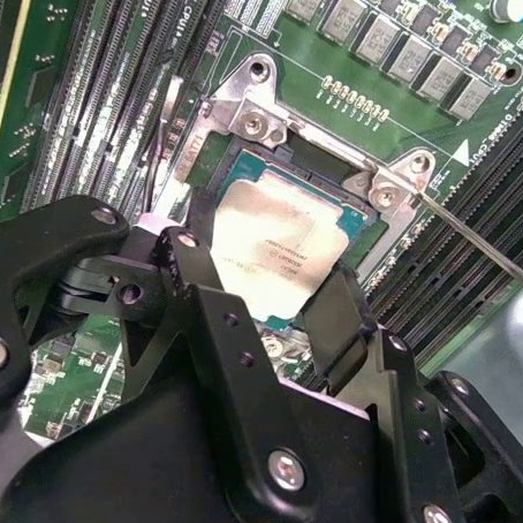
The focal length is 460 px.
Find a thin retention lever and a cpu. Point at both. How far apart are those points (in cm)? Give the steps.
Thin retention lever: at (494, 255), depth ≈ 10.8 cm
Cpu: at (282, 248), depth ≈ 14.9 cm
Offset across the image ≈ 4.7 cm
Depth offset = 14.9 − 10.8 = 4.1 cm
Straight-line distance = √(offset across the image² + depth offset²) = √(4.7² + 4.1²) = 6.2 cm
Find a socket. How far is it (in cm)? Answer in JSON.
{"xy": [243, 110], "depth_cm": 13.1}
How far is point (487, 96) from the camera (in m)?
0.129
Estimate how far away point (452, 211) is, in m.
0.145
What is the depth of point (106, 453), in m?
0.060
